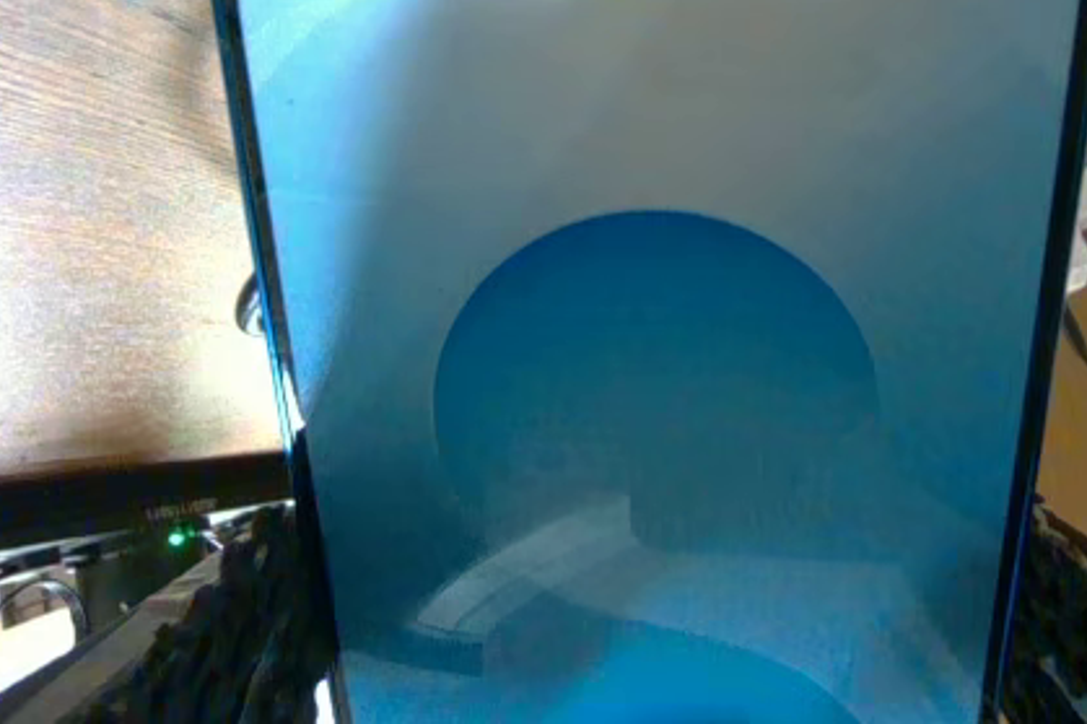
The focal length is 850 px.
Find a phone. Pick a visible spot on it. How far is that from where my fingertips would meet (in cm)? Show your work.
Where the fingertips would meet: at (659, 556), depth ~ 9.5 cm
Phone: at (662, 118), depth ~ 7.0 cm
Forward = object depth - fingertip depth = 7.0 - 9.5 = -2.5 cm
Right of the fingertips ~ 0.1 cm
Down from the fingertips ~ -4.5 cm
Total distance = sqrt(forward**2 + right**2 + down**2) = sqrt((-2.5)**2 + 0.1**2 + (-4.5)**2) = 5.1 cm
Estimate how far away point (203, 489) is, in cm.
45.6
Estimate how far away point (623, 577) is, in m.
0.087
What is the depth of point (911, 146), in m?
0.070
